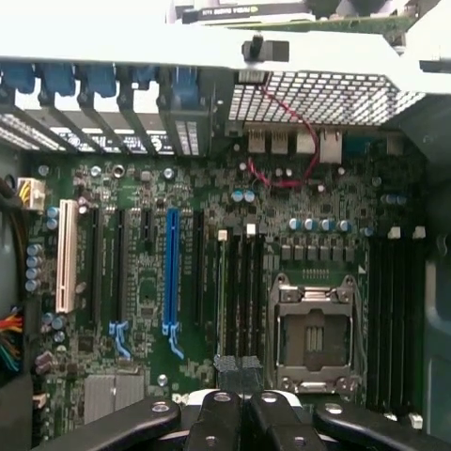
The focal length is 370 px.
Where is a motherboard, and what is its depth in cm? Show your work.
Location: (177, 270)
Opposite edges: (33, 297), (372, 275)
Apparent size = √((372 - 33)² + (297 - 275)²) = 340 px
Actual size ≈ 27.4 cm
Distance = focal length × actual size / apparent size = 370 × 27.4 / 340 = 29.8 cm
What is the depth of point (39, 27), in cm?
14.7
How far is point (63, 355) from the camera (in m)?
0.292
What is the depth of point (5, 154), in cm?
27.0
